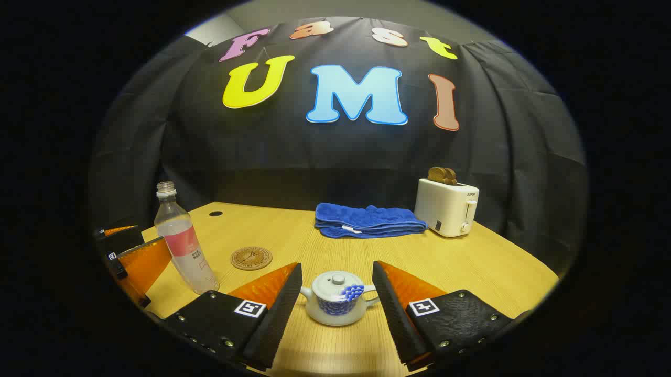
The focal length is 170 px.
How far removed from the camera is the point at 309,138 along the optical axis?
58.7 centimetres

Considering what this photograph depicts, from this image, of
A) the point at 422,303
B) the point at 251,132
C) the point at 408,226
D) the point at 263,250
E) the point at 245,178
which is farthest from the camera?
the point at 245,178

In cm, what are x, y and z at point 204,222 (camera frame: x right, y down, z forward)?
(-46.0, 11.7, 44.3)

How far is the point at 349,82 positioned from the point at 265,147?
451 mm

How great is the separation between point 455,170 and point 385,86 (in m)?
0.502

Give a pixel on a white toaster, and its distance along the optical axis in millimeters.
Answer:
(447, 208), 396 millimeters

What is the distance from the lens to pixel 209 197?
25.97 inches

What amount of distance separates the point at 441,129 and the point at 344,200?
53.7 centimetres

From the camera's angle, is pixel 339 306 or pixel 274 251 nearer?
pixel 339 306

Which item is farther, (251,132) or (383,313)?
(251,132)

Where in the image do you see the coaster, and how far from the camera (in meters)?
[251, 258], 0.289 meters

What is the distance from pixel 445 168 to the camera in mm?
465

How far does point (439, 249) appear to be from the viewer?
1.136 ft

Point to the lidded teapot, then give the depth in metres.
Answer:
(338, 305), 0.139 metres

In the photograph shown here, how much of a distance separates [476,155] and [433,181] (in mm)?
370

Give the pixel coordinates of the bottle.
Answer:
(183, 245)

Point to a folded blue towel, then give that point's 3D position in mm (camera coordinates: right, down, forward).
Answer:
(369, 219), at (101, 91, 500)

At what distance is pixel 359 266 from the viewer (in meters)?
0.303

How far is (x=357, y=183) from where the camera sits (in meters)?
0.623

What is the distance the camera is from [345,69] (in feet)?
1.688

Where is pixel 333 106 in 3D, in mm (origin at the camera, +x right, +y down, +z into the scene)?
(-12, -372, 555)

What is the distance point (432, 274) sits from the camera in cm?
25.0
